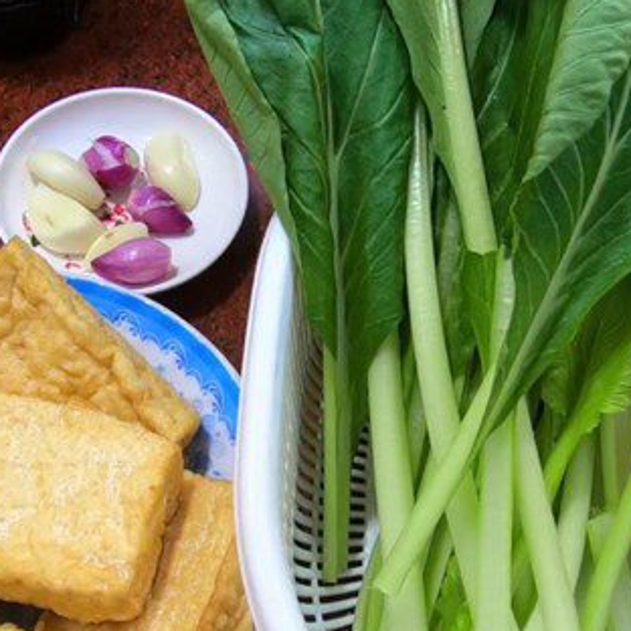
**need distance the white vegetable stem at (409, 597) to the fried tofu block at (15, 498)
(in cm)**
Roughly 14.1 cm.

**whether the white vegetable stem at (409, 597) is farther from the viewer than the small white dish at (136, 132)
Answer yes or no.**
No.

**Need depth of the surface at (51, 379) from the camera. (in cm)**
Somewhere near 62.5 cm.

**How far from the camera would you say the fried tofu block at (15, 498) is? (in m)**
About 0.577 m from the camera.

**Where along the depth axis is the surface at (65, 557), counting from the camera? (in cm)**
56.0 cm, roughly.

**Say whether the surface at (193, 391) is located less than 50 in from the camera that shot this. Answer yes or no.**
Yes.

